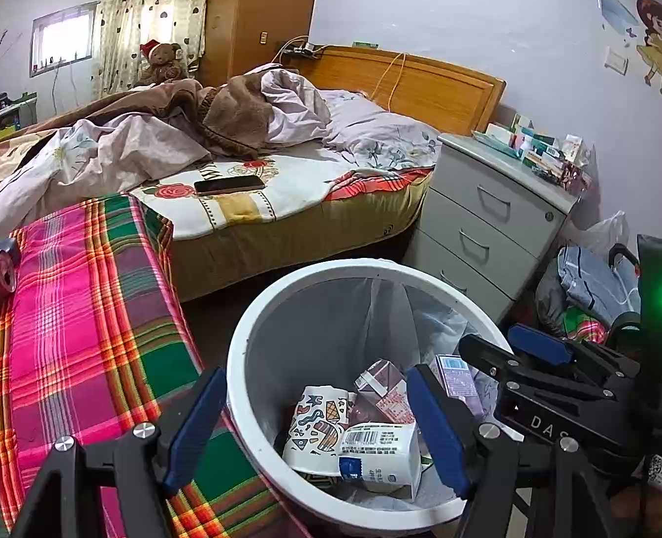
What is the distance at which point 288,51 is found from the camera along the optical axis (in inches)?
59.18

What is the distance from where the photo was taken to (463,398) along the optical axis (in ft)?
0.768

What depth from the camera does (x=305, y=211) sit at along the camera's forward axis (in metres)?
0.656

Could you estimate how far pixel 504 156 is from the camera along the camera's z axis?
0.730m

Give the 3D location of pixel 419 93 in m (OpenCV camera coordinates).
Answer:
(0.377, -0.742, 1.090)

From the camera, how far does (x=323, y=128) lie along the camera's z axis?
854 mm

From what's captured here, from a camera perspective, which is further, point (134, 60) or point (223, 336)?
point (134, 60)

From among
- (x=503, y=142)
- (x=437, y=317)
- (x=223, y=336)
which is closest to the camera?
(x=437, y=317)

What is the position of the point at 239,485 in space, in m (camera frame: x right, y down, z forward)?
(-0.050, 0.119, 0.131)

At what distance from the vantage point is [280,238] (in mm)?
648

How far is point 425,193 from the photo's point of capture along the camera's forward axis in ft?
2.744

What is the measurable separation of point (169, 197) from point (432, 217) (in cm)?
69.3

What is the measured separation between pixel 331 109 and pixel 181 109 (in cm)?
63.4

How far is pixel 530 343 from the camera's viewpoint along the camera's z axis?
18.9cm

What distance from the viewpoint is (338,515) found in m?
0.121

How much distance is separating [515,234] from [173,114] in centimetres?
93.5

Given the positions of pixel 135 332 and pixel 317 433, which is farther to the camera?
pixel 317 433

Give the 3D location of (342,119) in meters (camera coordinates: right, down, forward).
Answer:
(0.047, -0.556, 1.030)

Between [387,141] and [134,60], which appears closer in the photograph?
[387,141]

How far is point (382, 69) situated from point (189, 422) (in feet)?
5.033

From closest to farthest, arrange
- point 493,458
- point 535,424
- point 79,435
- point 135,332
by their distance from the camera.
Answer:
point 493,458, point 535,424, point 79,435, point 135,332

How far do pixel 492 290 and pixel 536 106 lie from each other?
745 millimetres

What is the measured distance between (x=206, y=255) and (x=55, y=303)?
1.214 feet
